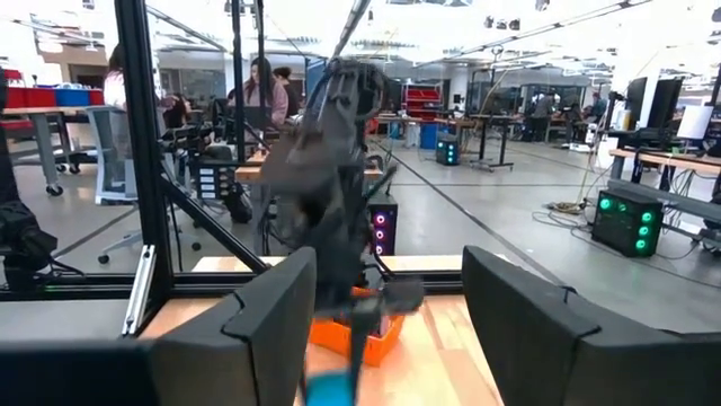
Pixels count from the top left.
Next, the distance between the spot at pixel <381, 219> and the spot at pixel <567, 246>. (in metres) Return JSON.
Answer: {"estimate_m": 1.83}
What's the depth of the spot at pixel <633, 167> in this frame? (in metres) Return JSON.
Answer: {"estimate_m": 3.35}
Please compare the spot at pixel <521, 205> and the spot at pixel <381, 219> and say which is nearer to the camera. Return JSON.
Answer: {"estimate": "spot at pixel <381, 219>"}
